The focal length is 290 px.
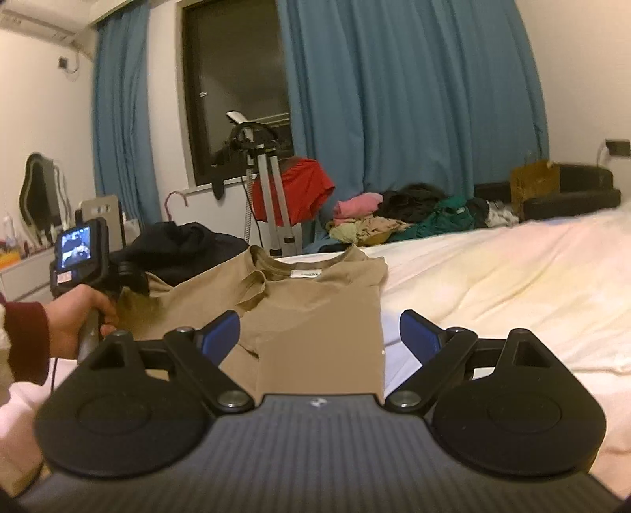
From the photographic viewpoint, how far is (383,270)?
0.415 m

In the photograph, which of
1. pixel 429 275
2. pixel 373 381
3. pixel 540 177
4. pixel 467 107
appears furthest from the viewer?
pixel 467 107

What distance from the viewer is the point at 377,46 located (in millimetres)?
1329

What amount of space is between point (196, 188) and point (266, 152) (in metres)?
0.808

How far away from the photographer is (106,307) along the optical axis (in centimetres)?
26.7

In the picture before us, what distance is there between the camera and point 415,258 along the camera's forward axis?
1.679ft

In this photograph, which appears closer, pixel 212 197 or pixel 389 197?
pixel 389 197

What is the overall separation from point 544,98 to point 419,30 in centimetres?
94.1

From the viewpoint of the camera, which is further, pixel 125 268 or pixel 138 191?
pixel 138 191

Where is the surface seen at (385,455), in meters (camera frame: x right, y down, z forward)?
(0.012, 0.038, 0.042)

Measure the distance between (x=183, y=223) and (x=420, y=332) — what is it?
1.860m

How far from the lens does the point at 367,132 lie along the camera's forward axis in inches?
56.78

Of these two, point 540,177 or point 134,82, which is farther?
point 134,82

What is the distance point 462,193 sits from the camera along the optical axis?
1509 mm

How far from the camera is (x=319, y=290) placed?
16.42 inches

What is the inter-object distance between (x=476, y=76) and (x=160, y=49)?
2.046 m

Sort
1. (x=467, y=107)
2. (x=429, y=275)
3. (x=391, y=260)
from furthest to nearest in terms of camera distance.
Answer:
(x=467, y=107)
(x=391, y=260)
(x=429, y=275)

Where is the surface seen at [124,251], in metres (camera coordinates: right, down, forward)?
(-0.402, 0.013, 0.501)

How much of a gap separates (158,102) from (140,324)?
69.57 inches

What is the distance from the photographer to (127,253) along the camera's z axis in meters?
0.497

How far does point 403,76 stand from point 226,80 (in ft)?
3.623

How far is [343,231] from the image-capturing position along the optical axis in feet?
4.315

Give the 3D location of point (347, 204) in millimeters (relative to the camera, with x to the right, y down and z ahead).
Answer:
(121, -190, 1366)
